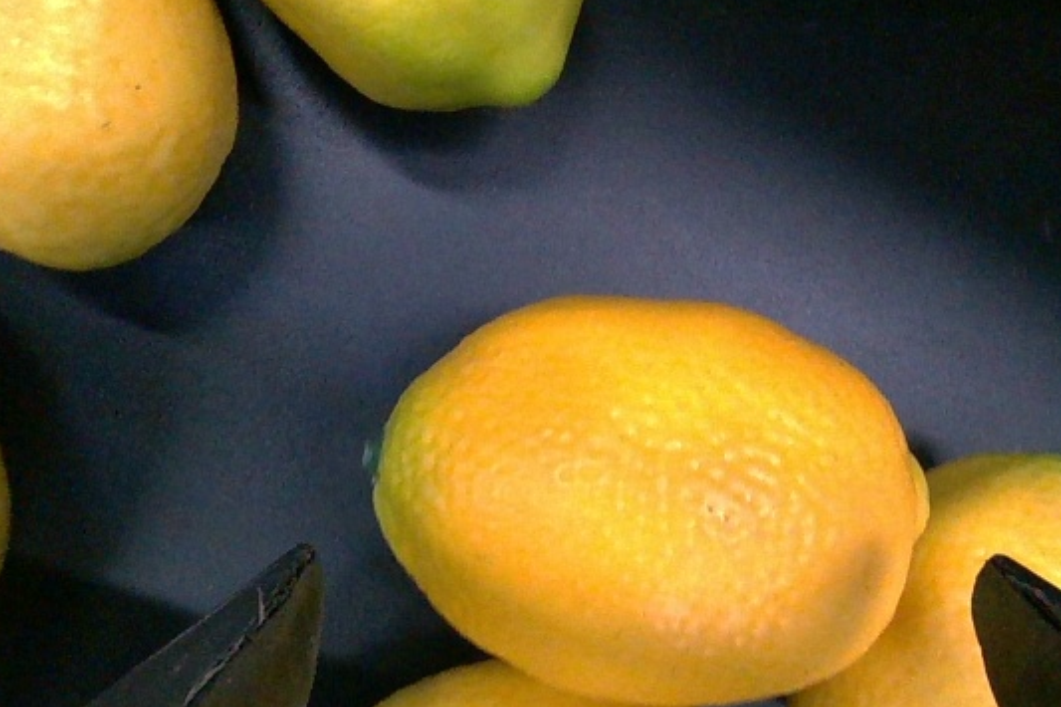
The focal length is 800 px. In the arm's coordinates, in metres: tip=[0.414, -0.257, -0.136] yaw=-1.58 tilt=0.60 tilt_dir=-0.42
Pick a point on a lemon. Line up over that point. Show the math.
Lemon: pixel (653, 492)
Going straight down, the gripper lands at: (632, 571)
Offset right in the picture ~ 0.003 m
Offset up in the picture ~ 0.010 m
Picture right, in the arm's axes = (cos(yaw), sin(yaw)) = (cos(-1.58), sin(-1.58)) = (-0.009, -1.000)
Picture up, in the arm's axes = (-sin(yaw), cos(yaw)) = (1.000, -0.009)
Move = offset right * picture right + offset up * picture up = 0.003 * (-0.009, -1.000) + 0.010 * (1.000, -0.009) = (0.010, -0.003) m
Goal = tip + move = (0.414, -0.257) + (0.010, -0.003) = (0.424, -0.260) m
Length of the move = sqrt(0.010**2 + (-0.003)**2) = 0.010 m
Lined up to begin with (within 0.02 m)? 0.010 < 0.02, so yes
